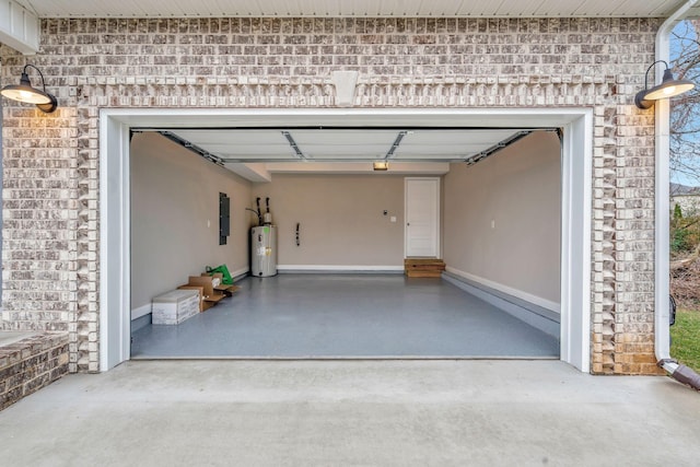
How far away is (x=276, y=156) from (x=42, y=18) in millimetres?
2869

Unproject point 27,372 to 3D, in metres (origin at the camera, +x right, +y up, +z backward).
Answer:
(-2.28, -0.98, -2.42)

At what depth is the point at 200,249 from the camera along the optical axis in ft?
19.2

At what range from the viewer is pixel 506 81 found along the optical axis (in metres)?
2.79

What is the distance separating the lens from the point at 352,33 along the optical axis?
2.80m

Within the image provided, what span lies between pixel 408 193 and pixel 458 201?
1.71m

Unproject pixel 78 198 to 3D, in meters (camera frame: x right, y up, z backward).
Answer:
(-2.22, 0.29, -2.79)

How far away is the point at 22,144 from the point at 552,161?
5.31 meters

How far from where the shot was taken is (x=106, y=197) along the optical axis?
2834mm

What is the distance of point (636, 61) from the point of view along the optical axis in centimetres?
279

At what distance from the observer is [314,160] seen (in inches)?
215

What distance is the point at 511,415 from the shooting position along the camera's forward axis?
2.19 metres

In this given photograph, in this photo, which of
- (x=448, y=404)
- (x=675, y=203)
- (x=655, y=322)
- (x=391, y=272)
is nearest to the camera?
(x=448, y=404)

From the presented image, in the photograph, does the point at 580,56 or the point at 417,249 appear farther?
the point at 417,249

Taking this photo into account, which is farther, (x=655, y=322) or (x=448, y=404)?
(x=655, y=322)

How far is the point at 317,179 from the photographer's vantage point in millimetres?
9180

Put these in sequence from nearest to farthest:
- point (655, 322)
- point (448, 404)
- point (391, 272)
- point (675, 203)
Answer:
point (448, 404) < point (655, 322) < point (675, 203) < point (391, 272)

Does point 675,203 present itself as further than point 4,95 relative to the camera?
Yes

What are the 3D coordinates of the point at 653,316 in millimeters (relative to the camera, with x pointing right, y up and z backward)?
(2477, -678, -2789)

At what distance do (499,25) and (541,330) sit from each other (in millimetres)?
3282

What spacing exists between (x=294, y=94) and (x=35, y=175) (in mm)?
2206

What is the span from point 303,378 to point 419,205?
23.2 ft

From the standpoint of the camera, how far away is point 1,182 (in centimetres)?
286
